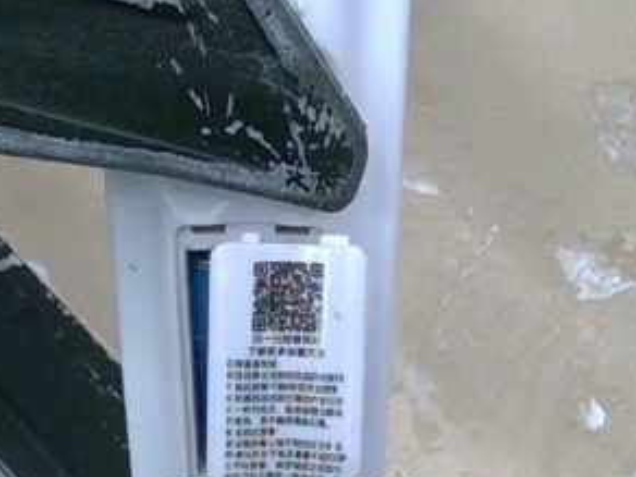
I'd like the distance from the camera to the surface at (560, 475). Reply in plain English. About 31.8 centimeters from the camera.
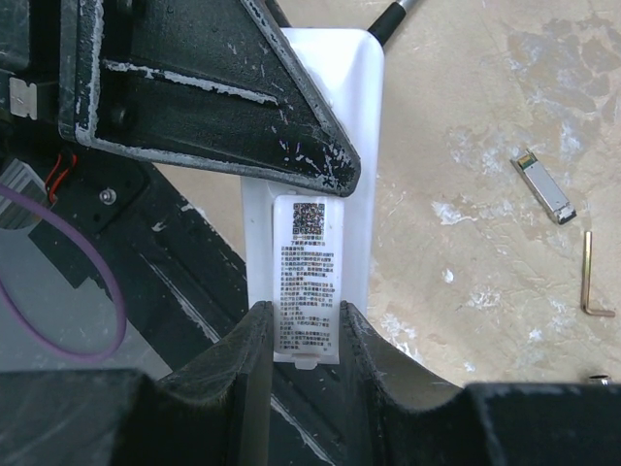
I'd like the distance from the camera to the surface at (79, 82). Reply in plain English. About 10.8 centimeters from the camera.
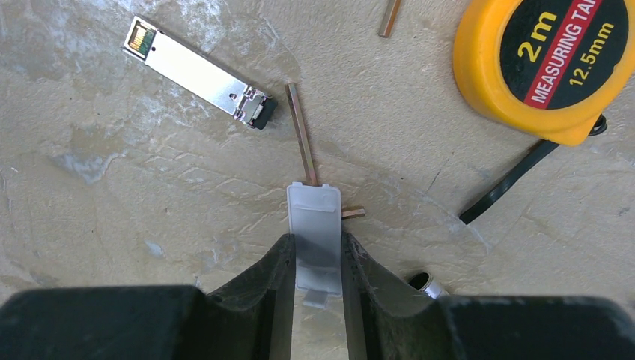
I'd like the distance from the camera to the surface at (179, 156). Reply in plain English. About 13.8 centimeters from the camera.
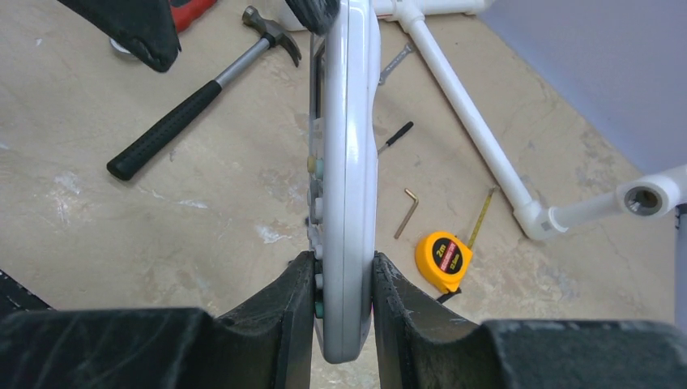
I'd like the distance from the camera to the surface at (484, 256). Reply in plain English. About 42.3 centimeters from the camera.
